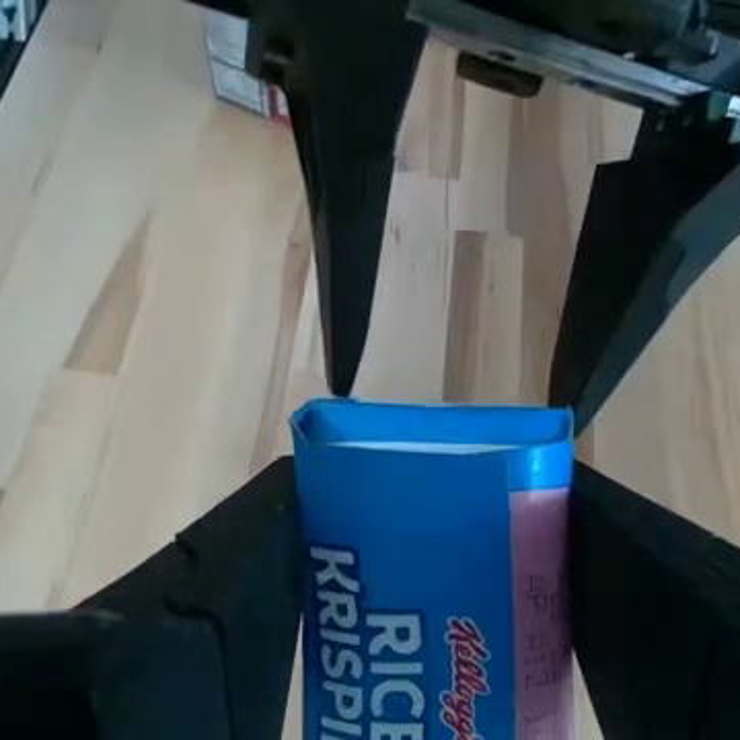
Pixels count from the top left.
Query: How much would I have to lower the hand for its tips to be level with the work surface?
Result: around 24.4 centimeters
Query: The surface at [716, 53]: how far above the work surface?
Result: around 25.1 centimeters
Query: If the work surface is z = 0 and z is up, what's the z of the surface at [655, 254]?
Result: around 23.2 centimeters
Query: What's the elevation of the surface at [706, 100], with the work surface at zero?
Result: around 24.8 centimeters
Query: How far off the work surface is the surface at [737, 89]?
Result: around 24.7 centimeters
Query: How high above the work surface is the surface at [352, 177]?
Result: around 24.7 centimeters
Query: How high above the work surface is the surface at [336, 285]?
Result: around 23.1 centimeters
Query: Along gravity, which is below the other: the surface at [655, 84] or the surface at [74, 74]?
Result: the surface at [74, 74]
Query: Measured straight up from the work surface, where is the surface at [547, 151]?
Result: around 0.0 centimeters
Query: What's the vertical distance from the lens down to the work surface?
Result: around 35.0 centimeters
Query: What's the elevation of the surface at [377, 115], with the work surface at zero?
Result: around 25.6 centimeters
